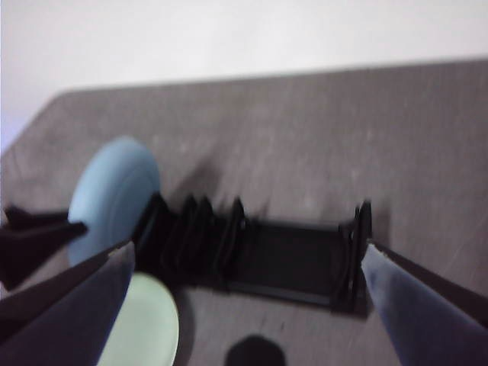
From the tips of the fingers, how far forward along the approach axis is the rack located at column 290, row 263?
27.8 centimetres
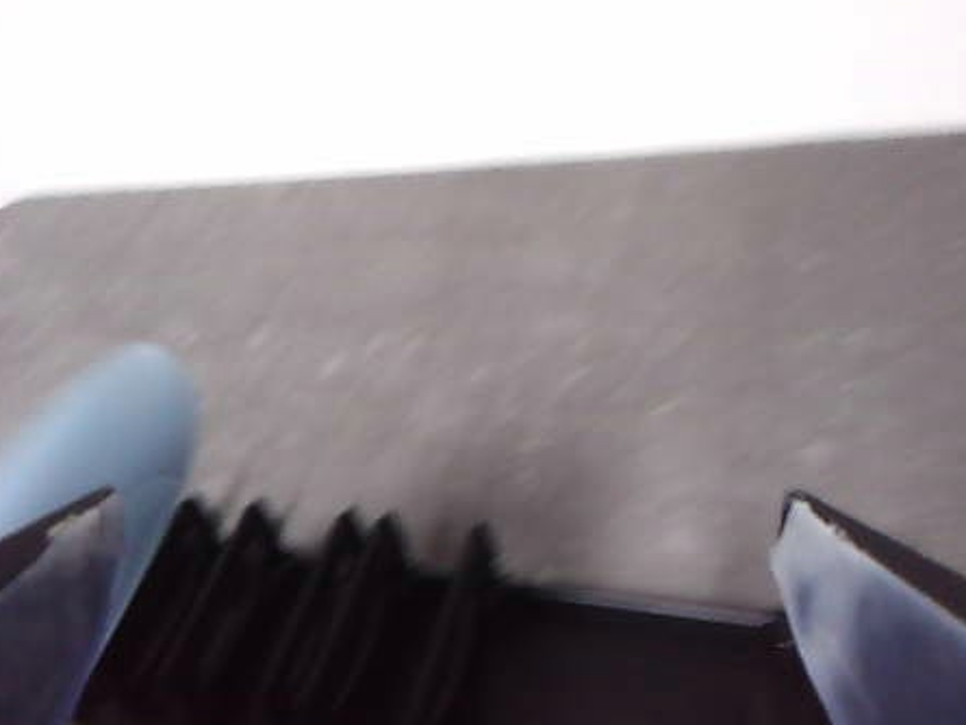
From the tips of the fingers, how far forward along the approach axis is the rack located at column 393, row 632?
30.1 centimetres
